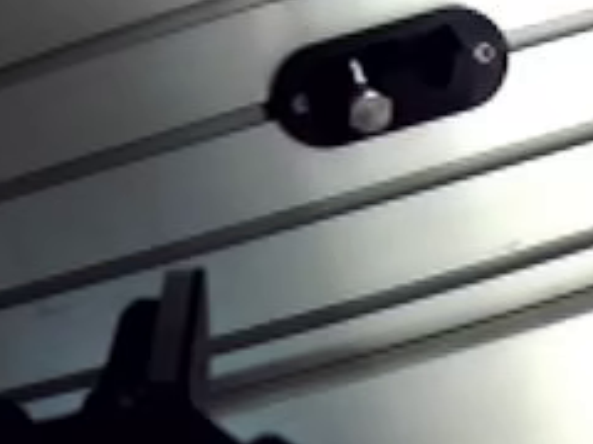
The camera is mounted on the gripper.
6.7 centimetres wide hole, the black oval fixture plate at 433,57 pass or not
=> yes
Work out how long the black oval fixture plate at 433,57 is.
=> Roughly 10.8 centimetres.
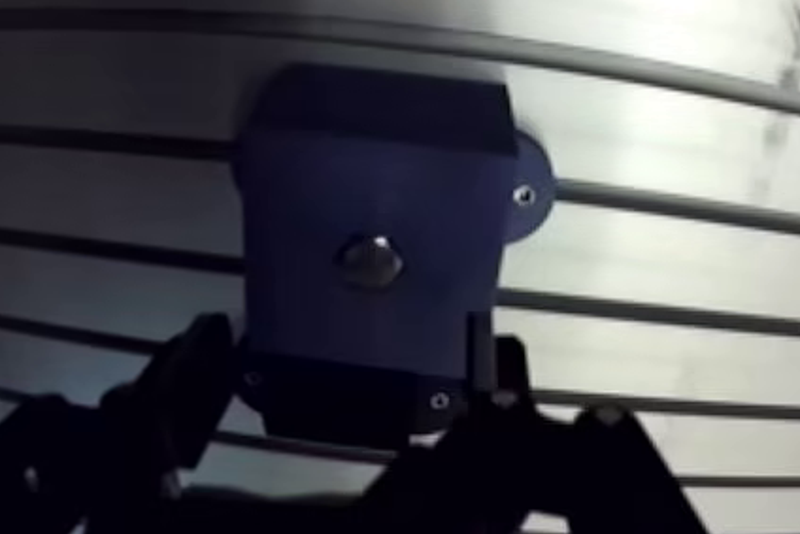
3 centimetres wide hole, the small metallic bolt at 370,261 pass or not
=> yes
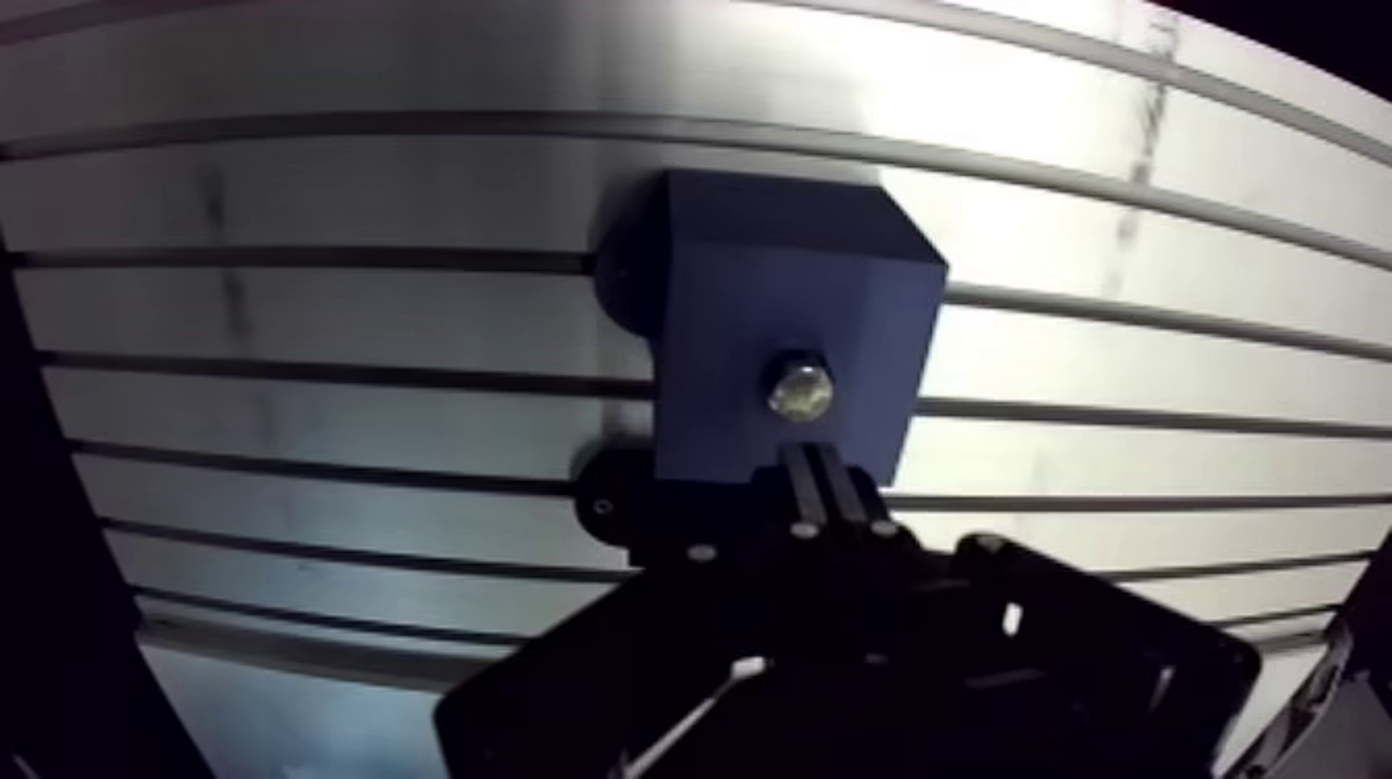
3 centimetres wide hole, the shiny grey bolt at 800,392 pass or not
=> yes
